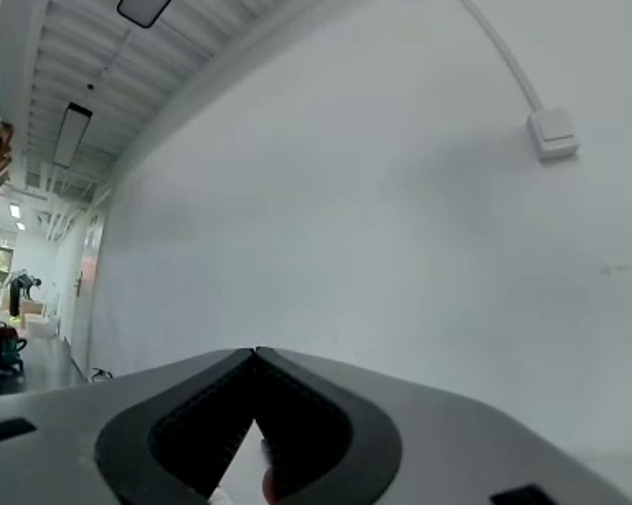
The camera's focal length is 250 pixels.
**Question:** How far does the surface at 258,320 lie from the point of view of this shot?
**Answer:** 0.698 m.

**Question:** need distance the surface at 461,63 to the surface at 481,311
**Answer:** 0.555 m.

**Question:** I want to know how far the surface at 230,184 is from the camera.
**Answer:** 0.876 m.

